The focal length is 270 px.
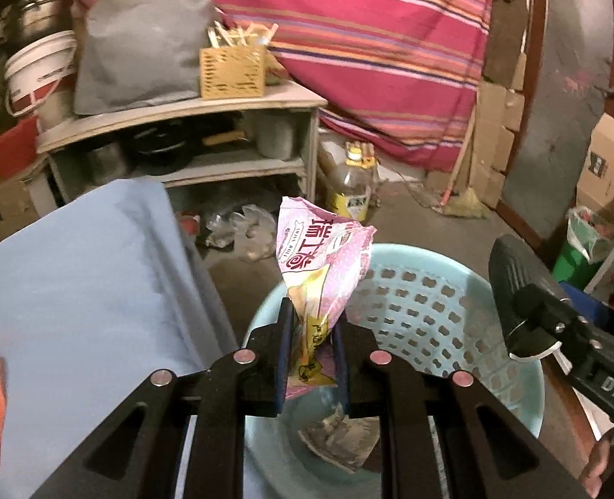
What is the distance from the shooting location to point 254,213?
2.837 ft

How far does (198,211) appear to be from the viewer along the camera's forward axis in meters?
0.885

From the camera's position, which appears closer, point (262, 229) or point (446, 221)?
point (262, 229)

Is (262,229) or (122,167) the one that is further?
(262,229)

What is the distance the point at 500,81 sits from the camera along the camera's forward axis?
3.200 feet

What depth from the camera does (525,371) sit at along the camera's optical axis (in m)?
0.166

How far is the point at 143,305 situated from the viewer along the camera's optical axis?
208 mm

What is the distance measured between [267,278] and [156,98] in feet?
2.148

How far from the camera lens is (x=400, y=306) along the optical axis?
298mm

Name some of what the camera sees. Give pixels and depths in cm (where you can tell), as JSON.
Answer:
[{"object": "cup", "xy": [514, 276], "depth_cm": 13.3}, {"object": "pale blue plastic basket", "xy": [420, 303], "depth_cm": 28.5}, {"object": "crumpled pink snack wrapper", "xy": [323, 259], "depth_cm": 11.5}, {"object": "light blue cloth", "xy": [69, 289]}]

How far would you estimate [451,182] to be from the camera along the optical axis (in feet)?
4.069

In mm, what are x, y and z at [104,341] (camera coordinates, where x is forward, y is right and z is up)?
(175, -174, -81)

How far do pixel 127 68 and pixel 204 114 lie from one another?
0.290 metres

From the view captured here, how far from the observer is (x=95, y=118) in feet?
1.774

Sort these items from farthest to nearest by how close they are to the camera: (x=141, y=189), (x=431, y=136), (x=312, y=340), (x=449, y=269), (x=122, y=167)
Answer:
(x=431, y=136), (x=122, y=167), (x=141, y=189), (x=449, y=269), (x=312, y=340)

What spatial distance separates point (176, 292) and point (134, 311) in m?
0.050

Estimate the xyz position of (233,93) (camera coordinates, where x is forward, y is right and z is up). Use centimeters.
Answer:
(54.7, -17.6, 36.6)

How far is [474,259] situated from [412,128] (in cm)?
66.3
